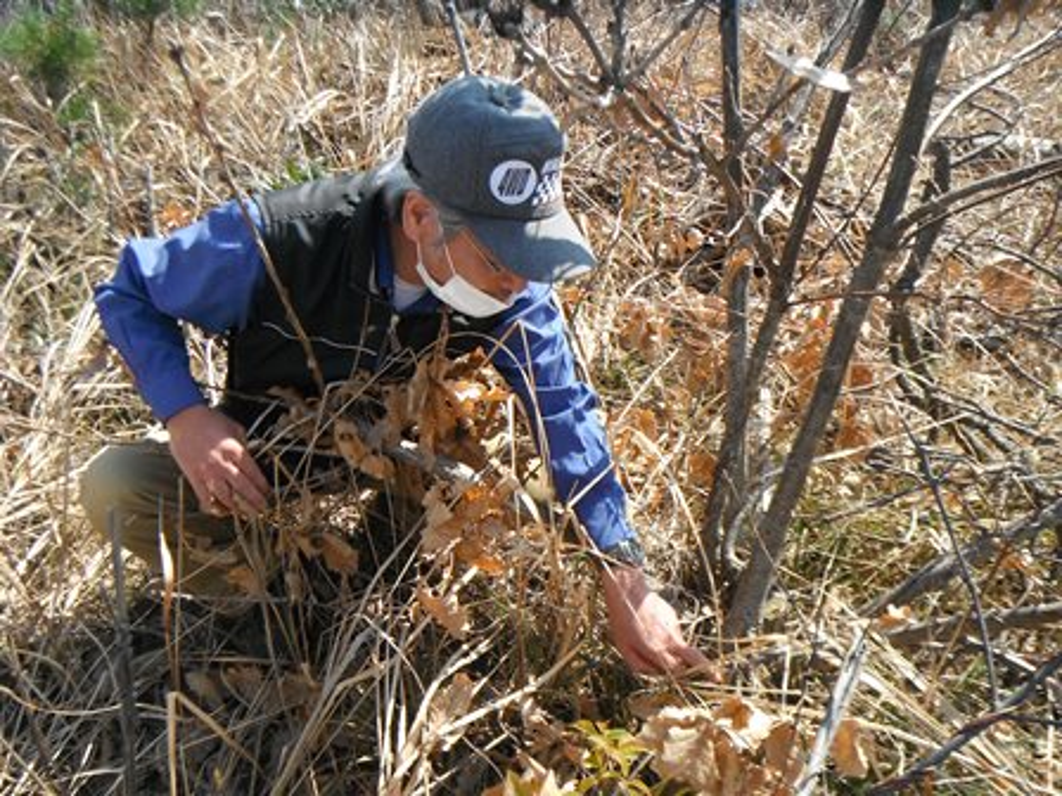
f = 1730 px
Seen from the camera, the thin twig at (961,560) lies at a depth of 192.7cm.
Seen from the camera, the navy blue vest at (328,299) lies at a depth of 230.9cm.
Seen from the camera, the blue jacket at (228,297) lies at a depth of 226.2cm.
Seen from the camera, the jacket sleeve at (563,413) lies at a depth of 226.7cm.
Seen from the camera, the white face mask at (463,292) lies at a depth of 217.8cm.
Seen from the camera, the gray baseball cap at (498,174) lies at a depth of 206.9cm.
